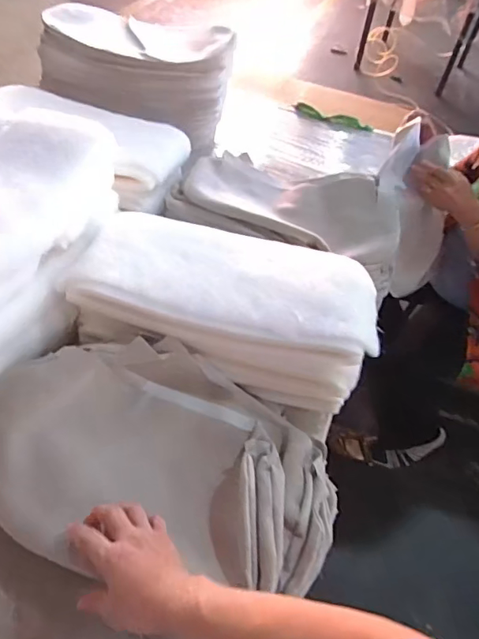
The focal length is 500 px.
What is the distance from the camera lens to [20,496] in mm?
639

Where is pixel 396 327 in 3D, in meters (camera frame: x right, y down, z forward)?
(0.480, 0.024, 1.543)

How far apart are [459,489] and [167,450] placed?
1147 millimetres

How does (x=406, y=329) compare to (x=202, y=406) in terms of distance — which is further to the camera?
(x=406, y=329)

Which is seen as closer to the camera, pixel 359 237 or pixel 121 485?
pixel 121 485

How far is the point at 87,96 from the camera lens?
124.7 cm

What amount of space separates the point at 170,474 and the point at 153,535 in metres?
0.119

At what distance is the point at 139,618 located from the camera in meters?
0.515

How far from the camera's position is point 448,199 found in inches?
40.97

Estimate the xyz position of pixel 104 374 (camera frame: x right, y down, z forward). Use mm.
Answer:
(-202, 81, 741)

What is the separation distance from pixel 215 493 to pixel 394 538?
1.030 m

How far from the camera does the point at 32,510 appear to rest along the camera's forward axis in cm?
63.4

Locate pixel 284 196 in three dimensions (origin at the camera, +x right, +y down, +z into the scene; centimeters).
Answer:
(10.0, -27.6, 111.6)

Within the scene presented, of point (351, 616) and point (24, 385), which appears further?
point (24, 385)

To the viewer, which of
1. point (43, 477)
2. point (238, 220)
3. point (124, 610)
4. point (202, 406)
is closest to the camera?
point (124, 610)

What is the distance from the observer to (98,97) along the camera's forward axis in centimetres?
124.3

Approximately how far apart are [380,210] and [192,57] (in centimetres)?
58.6

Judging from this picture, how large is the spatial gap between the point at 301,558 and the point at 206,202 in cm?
62.6

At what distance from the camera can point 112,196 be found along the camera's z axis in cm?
90.1

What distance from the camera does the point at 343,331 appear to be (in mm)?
723

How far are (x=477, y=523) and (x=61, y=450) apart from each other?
1289 mm

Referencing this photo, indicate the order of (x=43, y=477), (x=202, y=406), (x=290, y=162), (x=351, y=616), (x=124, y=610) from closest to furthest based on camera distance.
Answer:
(x=351, y=616), (x=124, y=610), (x=43, y=477), (x=202, y=406), (x=290, y=162)

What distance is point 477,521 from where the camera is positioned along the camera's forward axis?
1475 mm
